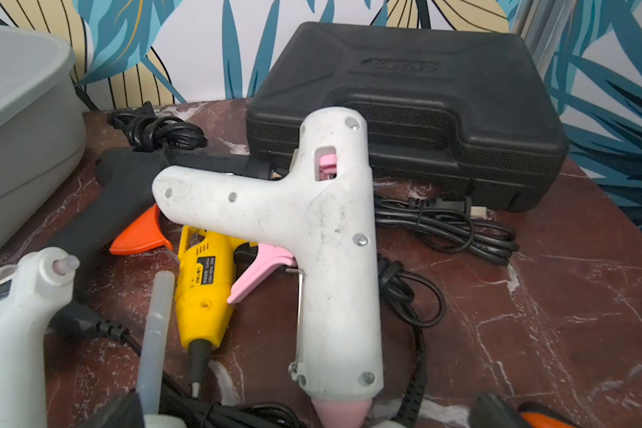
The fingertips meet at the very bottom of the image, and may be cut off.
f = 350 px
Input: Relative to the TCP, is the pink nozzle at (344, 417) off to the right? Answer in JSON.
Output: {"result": true}
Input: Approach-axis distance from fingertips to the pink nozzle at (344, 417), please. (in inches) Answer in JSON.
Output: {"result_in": 1.9}
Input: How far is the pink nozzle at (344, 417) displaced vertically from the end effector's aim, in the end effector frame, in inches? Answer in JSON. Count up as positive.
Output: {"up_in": -2.8}
